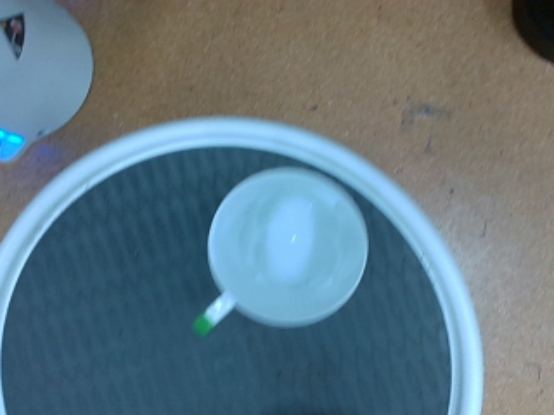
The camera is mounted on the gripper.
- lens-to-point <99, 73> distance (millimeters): 514
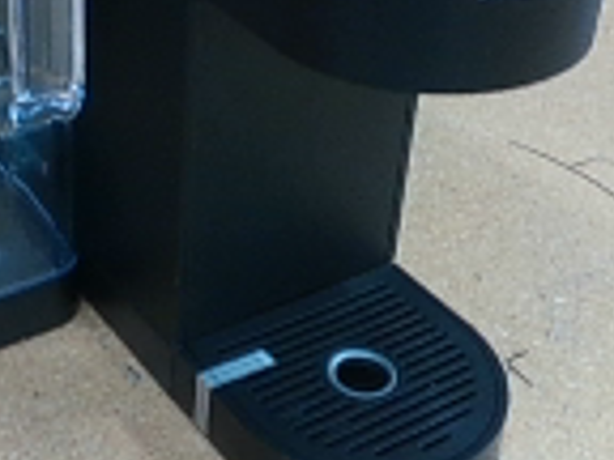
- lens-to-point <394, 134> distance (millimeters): 552
